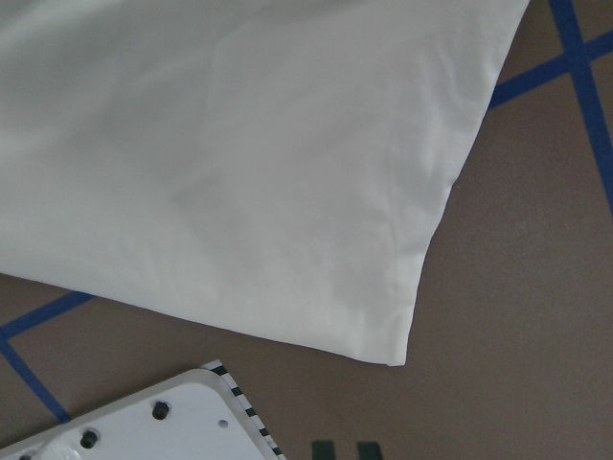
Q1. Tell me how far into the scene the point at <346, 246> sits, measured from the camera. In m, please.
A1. 0.254 m

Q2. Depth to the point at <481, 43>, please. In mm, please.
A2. 217 mm

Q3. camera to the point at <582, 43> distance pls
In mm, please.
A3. 218 mm

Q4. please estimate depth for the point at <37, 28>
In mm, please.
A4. 219 mm

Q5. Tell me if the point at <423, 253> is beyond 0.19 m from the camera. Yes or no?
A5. yes

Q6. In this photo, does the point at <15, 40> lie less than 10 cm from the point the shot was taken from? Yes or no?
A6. no

